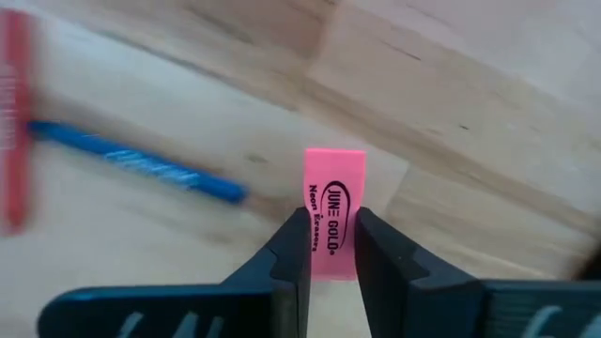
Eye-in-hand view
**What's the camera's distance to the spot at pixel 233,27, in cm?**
Depth: 11.1 centimetres.

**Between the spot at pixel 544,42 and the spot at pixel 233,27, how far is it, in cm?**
They're about 11.5 centimetres apart.

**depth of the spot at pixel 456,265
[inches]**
Maybe 5.1 inches.

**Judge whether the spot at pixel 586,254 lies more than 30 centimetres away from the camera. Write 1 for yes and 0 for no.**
0

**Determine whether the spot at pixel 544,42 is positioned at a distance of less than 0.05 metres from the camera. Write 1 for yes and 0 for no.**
0

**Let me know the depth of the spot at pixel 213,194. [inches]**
Depth: 4.8 inches.

